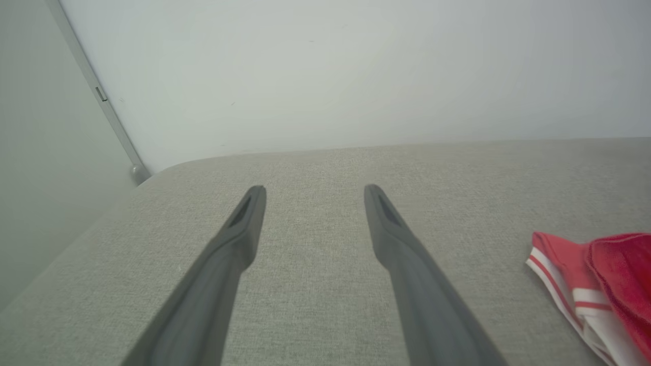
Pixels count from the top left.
| range the spot at pixel (x=370, y=26) to the spot at pixel (x=359, y=332) (mm) | 530 |
| 3D distance between the spot at pixel (x=267, y=39) and the spot at pixel (x=79, y=148) (mm) | 530 |
| the spot at pixel (x=359, y=332) distance to camera (mm) | 173 |
| the spot at pixel (x=68, y=167) distance from viewpoint (mm) | 555 |
| the spot at pixel (x=267, y=39) vs the spot at pixel (x=110, y=80) nearer | spot at pixel (x=267, y=39) |
